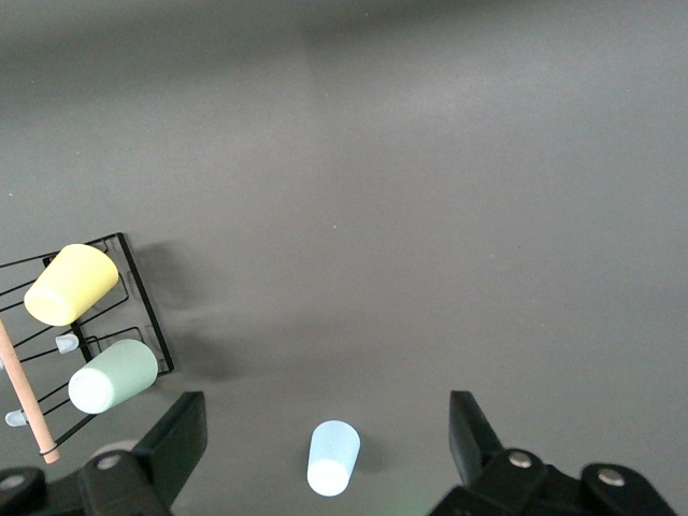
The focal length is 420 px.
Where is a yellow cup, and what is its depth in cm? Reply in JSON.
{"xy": [70, 284], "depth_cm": 48.9}
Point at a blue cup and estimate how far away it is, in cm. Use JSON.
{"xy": [331, 457], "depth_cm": 56.8}
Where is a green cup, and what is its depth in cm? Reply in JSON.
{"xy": [113, 374], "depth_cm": 50.5}
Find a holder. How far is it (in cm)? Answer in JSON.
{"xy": [143, 302], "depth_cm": 63.2}
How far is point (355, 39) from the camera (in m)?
0.529
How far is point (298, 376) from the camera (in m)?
0.632
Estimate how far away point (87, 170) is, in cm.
60.0
